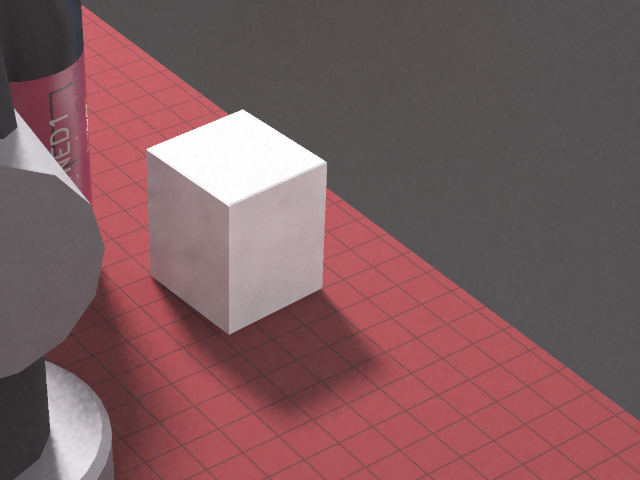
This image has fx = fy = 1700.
<question>Range to the box at pixel (236, 219), in inches?</question>
<answer>About 32 inches.</answer>
<question>What's the spatial distance between the spot at pixel (325, 279) and the box at pixel (236, 219), in inches?</question>
<answer>About 4 inches.</answer>
<question>What distance is the spot at pixel (325, 279) from the camera at, in inches?</question>
<answer>About 35 inches.</answer>
<question>In terms of depth, which comes first from the camera: the spot at pixel (302, 209) or the spot at pixel (334, 178)?</question>
<answer>The spot at pixel (302, 209).</answer>
<question>Find the distance between the spot at pixel (3, 403) and the camera. Give it in inches.</question>
<answer>About 27 inches.</answer>
<question>Find the depth of the spot at pixel (439, 105). Give it in inches.</question>
<answer>About 114 inches.</answer>
<question>What is the distance between the camera and the spot at pixel (191, 222), in inches?</question>
<answer>About 33 inches.</answer>
